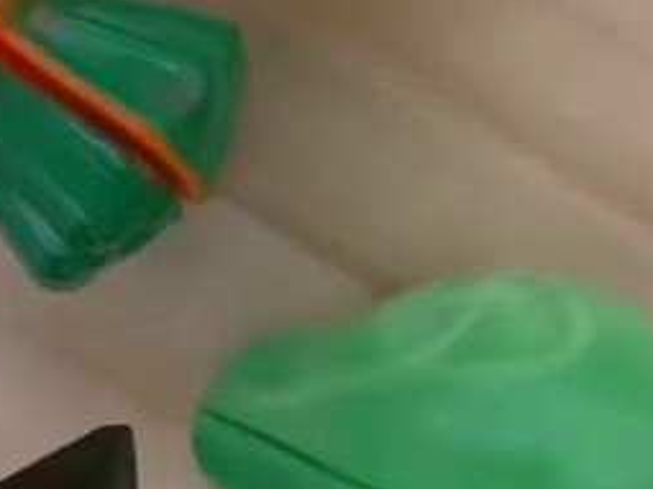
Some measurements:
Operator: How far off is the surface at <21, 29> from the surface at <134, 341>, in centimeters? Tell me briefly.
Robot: The surface at <134, 341> and the surface at <21, 29> are 5.1 centimeters apart.
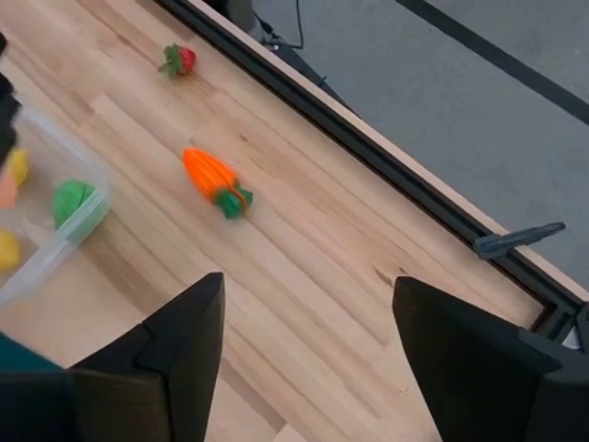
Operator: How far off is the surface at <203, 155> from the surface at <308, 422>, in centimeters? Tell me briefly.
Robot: The surface at <308, 422> and the surface at <203, 155> are 28.0 centimeters apart.
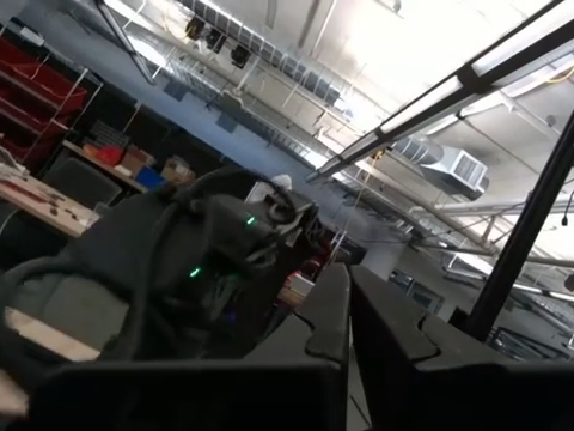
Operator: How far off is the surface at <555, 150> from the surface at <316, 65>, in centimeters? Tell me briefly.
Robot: The surface at <316, 65> and the surface at <555, 150> are 328.4 centimeters apart.
